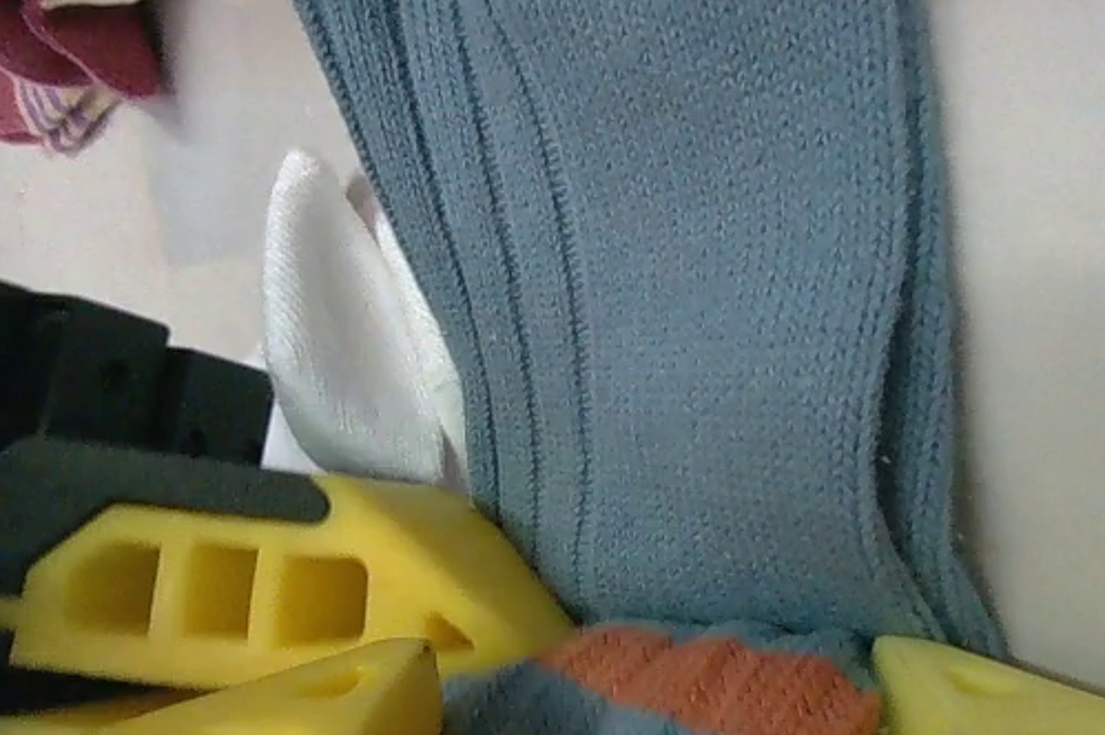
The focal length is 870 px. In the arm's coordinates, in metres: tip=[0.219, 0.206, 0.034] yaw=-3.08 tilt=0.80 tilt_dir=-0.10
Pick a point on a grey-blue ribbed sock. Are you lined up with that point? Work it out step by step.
Grey-blue ribbed sock: at (669, 218)
Where the gripper would land if it went straight down: (655, 683)
Offset right in the image ~ -0.015 m
Offset up in the image ~ 0.046 m
Image right, in the arm's axes = (cos(yaw), sin(yaw)) = (cos(-3.08), sin(-3.08)) = (-0.998, -0.062)
Image up, in the arm's axes = (-sin(yaw), cos(yaw)) = (0.062, -0.998)
Move = offset right * image right + offset up * image up = -0.015 * (-0.998, -0.062) + 0.046 * (0.062, -0.998) = (0.018, -0.045) m
Goal = tip + move = (0.219, 0.206) + (0.018, -0.045) = (0.237, 0.161) m
Distance to move = sqrt(0.018**2 + (-0.045)**2) = 0.048 m
Lined up (within 0.02 m)? 0.048 >= 0.02, so no
